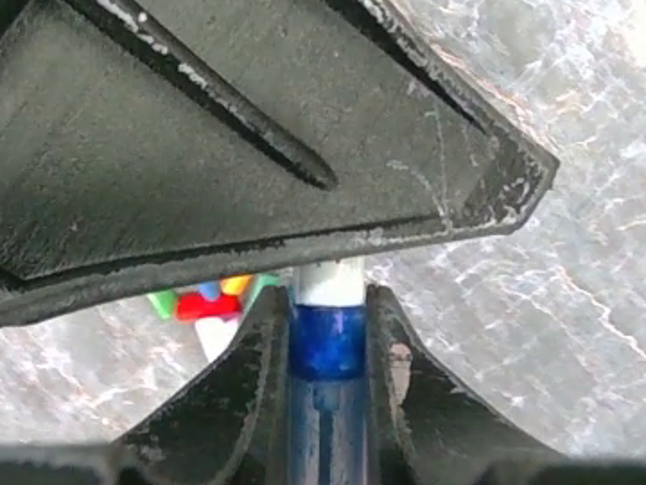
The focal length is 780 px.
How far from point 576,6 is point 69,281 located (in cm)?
25.3

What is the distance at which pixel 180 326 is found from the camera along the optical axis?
398 millimetres

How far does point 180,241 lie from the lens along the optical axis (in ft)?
0.337

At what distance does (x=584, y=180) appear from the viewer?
31.7cm

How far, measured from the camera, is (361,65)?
0.108m

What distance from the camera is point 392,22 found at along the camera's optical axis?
104mm

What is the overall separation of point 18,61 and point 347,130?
0.043 meters

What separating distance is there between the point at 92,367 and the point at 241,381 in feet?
1.149

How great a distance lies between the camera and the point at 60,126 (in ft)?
0.313

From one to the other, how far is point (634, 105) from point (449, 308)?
0.393 feet

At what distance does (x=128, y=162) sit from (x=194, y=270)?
0.016 meters

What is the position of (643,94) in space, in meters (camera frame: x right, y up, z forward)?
(0.125, 0.058, 0.297)

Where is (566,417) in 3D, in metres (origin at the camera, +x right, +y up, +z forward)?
(0.114, -0.081, 0.364)

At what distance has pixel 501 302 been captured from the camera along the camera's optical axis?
34.9 centimetres

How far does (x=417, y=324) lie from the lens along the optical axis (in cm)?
36.3

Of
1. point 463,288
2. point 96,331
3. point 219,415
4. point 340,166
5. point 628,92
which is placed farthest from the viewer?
point 96,331

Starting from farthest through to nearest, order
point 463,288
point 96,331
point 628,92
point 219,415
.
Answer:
point 96,331 → point 463,288 → point 628,92 → point 219,415

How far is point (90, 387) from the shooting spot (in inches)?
16.93

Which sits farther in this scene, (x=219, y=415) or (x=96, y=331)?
(x=96, y=331)

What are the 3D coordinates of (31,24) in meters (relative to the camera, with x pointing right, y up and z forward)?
(-0.036, 0.027, 0.094)

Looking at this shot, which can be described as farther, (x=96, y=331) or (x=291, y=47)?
(x=96, y=331)

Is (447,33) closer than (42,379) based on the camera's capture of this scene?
Yes

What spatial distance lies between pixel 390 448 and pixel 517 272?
0.276 meters
